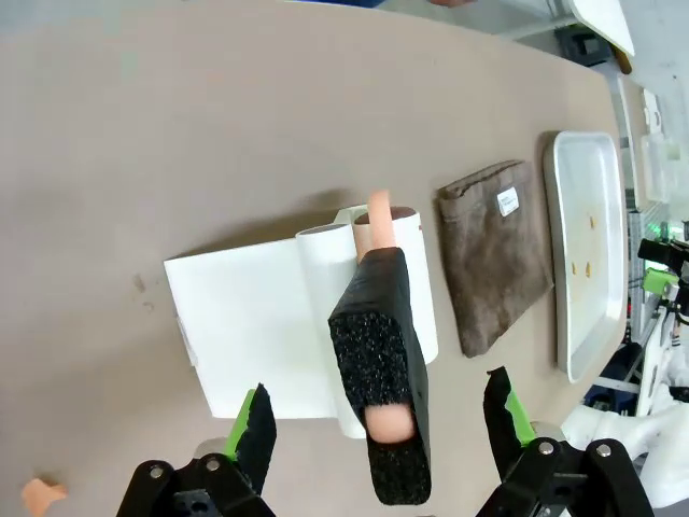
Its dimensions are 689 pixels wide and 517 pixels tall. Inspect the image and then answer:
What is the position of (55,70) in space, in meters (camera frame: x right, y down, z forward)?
(-0.165, -0.111, 0.159)

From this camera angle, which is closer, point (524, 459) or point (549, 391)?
point (524, 459)

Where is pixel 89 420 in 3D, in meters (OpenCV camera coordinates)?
(-0.150, 0.092, 0.183)

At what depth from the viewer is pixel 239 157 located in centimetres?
23.1

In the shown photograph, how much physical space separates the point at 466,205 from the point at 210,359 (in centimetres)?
24.6

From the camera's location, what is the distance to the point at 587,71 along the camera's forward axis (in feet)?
1.847

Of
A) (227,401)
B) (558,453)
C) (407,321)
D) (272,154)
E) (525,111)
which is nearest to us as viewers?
(558,453)

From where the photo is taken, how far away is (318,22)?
254mm

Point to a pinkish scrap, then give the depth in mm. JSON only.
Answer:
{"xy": [42, 494], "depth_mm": 157}

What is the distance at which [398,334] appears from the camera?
10.9 cm

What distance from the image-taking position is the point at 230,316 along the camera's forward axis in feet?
0.669

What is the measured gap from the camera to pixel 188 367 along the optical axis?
0.219 m

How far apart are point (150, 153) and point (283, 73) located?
106mm

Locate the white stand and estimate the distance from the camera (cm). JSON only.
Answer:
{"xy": [249, 335], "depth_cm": 20.4}

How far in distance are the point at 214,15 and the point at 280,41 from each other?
5.0 centimetres

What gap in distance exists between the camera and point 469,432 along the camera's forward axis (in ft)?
1.277

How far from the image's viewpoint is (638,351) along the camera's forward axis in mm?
1805

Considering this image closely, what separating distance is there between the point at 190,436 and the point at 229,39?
0.258m

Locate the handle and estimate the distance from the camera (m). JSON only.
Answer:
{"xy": [380, 415], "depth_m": 0.118}

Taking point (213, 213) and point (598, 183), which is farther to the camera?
point (598, 183)
